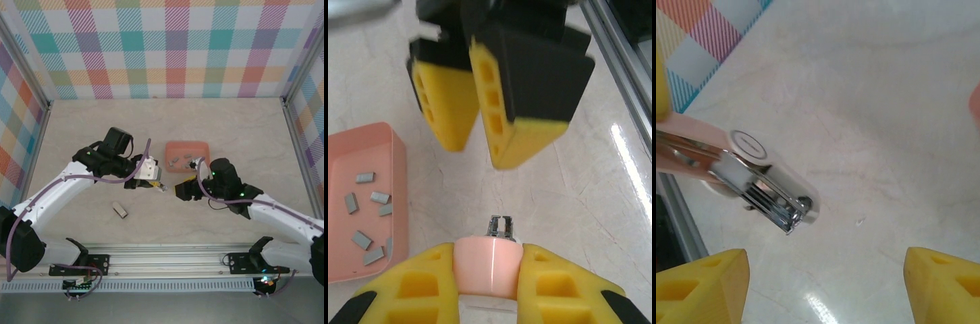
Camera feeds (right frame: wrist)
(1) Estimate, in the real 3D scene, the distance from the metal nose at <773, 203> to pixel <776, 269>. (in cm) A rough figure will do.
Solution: 18 centimeters
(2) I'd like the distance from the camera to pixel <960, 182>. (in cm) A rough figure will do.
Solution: 22 centimeters
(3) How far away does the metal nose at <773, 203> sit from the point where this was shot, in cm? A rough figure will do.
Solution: 13 centimeters
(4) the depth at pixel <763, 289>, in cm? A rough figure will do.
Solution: 28 centimeters
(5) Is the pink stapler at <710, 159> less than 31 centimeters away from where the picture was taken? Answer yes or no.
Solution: yes
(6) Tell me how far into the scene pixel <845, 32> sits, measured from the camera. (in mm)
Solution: 402 millimeters
